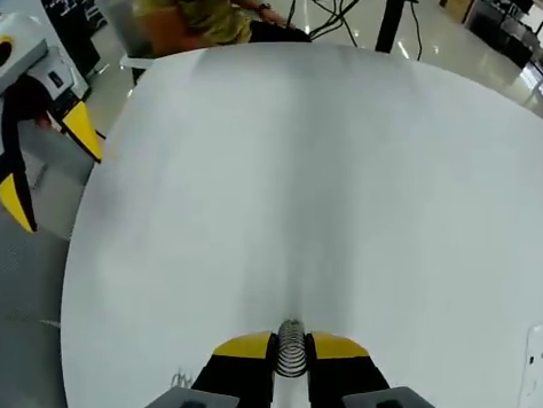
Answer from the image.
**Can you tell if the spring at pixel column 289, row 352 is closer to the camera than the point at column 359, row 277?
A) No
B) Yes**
B

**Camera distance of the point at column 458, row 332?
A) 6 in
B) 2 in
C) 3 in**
A

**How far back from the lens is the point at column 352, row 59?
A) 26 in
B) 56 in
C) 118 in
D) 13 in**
D

